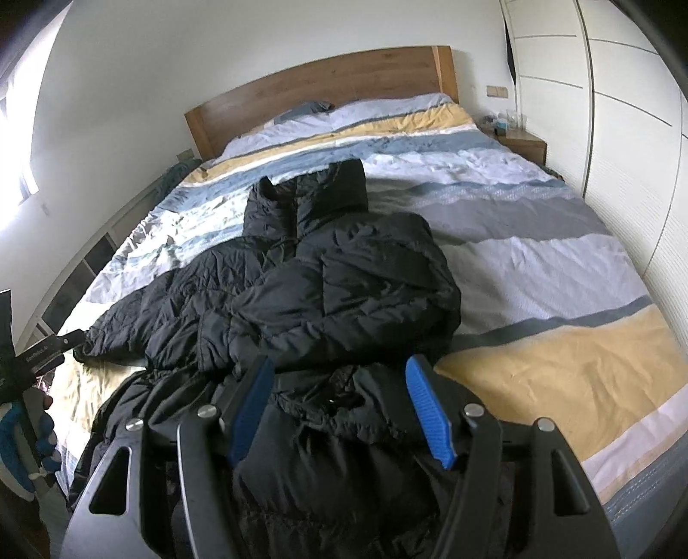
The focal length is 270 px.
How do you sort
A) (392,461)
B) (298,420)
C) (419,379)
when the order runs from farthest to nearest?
1. (298,420)
2. (392,461)
3. (419,379)

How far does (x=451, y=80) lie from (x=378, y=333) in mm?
1738

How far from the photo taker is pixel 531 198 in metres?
0.475

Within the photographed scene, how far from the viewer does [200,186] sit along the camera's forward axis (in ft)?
3.972

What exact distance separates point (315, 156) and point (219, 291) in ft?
2.707

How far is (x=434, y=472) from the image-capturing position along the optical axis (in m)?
0.167

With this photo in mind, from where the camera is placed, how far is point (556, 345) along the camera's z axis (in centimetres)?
24.3

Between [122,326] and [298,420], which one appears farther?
[122,326]

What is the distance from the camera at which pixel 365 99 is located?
1.263 metres

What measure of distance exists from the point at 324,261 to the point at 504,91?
1.941 m

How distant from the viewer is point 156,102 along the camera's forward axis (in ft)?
4.126

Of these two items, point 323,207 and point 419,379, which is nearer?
point 419,379

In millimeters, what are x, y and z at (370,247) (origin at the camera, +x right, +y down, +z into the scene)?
(36, -51, 321)

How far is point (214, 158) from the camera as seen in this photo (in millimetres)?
1642

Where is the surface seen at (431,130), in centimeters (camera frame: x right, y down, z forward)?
(43.5, -76.4, 104.8)

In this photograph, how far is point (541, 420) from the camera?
0.199ft

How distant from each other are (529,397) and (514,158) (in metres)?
0.808

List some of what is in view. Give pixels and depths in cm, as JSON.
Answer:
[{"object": "small bedside table", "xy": [523, 144], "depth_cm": 111.4}, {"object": "wooden headboard", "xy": [327, 82], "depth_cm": 127.1}]
